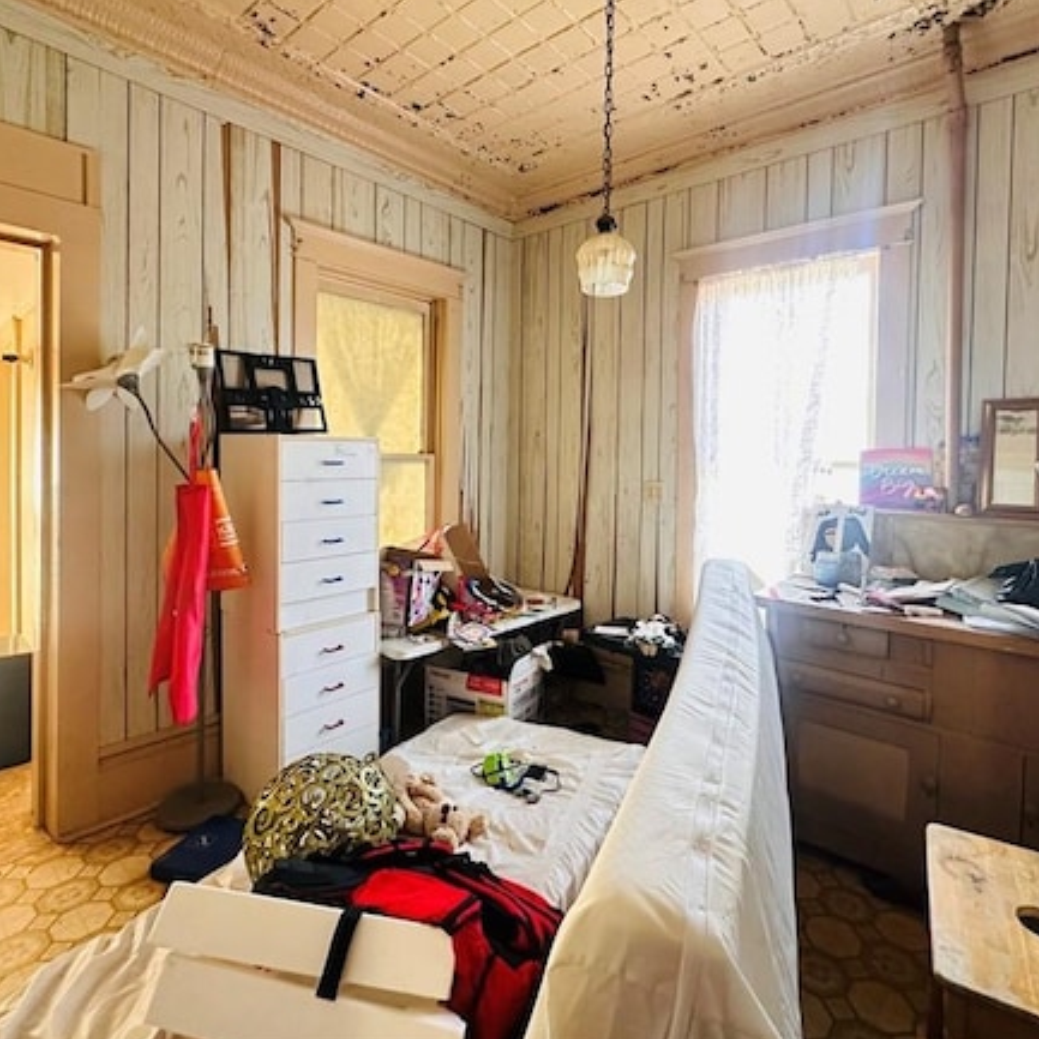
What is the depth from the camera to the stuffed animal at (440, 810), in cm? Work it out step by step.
Opposite edges: (400, 798), (485, 827)
Real size across the line of sight ≈ 21.7 cm
Size in the image = √((485 − 400)² + (827 − 798)²) = 90 px
Focal length ≈ 600 px
Distance = focal length × real size ÷ size in the image = 600 × 21.7 ÷ 90 = 144.7 cm
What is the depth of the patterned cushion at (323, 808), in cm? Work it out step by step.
Opposite edges: (242, 840), (399, 794)
Real size across the line of sight ≈ 35.5 cm
Size in the image = √((399 − 242)² + (840 − 794)²) = 164 px
Distance = focal length × real size ÷ size in the image = 600 × 35.5 ÷ 164 = 129.9 cm
